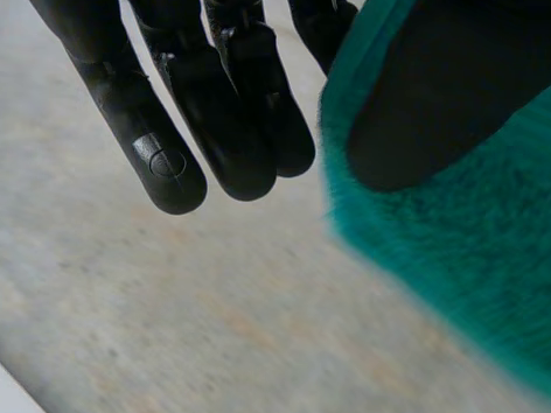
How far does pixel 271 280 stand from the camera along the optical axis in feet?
1.676

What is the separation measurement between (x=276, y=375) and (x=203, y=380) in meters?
0.085

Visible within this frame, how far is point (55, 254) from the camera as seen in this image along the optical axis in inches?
24.67

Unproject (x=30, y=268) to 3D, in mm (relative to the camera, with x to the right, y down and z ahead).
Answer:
(-329, 84, 633)

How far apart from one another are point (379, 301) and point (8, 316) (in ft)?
1.607

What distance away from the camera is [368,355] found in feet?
1.488

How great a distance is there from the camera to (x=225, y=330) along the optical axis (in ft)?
1.686

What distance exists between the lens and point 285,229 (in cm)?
52.1

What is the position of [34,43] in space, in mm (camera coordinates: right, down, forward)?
(-391, -265, 760)

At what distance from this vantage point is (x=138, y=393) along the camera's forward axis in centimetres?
53.0

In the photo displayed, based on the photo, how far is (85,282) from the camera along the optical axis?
597 mm

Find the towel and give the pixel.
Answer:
(544,271)

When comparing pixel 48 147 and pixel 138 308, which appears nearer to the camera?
pixel 138 308

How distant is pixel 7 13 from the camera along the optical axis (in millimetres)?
804

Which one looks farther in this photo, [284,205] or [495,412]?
[284,205]

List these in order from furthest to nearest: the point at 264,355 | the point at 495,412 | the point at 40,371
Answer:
the point at 40,371, the point at 264,355, the point at 495,412

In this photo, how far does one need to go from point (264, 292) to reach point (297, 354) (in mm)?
76

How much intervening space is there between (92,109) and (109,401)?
400 millimetres
